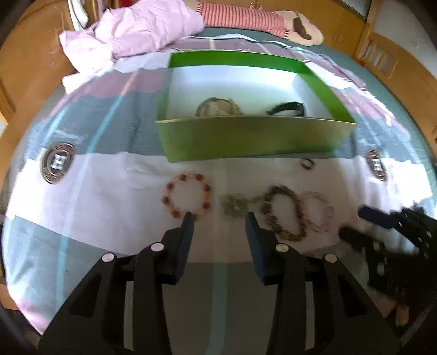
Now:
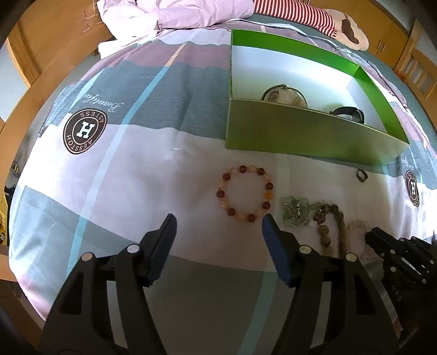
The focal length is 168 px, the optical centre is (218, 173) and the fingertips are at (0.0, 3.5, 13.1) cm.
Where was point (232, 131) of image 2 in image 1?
[169, 148]
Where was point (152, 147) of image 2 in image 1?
[111, 170]
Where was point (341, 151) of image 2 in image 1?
[283, 145]
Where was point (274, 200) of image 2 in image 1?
[213, 199]
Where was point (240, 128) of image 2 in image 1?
[176, 144]
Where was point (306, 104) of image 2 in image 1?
[239, 110]
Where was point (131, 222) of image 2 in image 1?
[101, 233]
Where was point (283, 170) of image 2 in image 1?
[219, 173]
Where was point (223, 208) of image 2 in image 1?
[169, 212]
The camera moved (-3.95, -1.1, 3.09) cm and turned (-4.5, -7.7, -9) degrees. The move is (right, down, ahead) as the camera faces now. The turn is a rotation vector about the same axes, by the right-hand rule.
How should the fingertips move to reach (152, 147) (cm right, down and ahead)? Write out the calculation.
Same point in image 1: (111, 170)
Lens distortion: too large to triangulate
Depth ≈ 18.2 cm
Right of the camera ≈ -7.6 cm
Down from the camera ≈ -3.0 cm
Offset = (right, down, depth) − fingertips = (-7.6, -3.0, 18.2) − (0.0, 3.5, 13.1) = (-7.6, -6.5, 5.1) cm
Would the fingertips close on that exact spot? no
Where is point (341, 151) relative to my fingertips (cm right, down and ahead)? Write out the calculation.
Same point in image 1: (283, 145)
Lens distortion: too large to triangulate
Depth ≈ 16.4 cm
Right of the camera ≈ 15.0 cm
Down from the camera ≈ -2.7 cm
Offset = (right, down, depth) − fingertips = (15.0, -2.7, 16.4) − (0.0, 3.5, 13.1) = (15.0, -6.2, 3.3) cm
Would the fingertips close on that exact spot? no
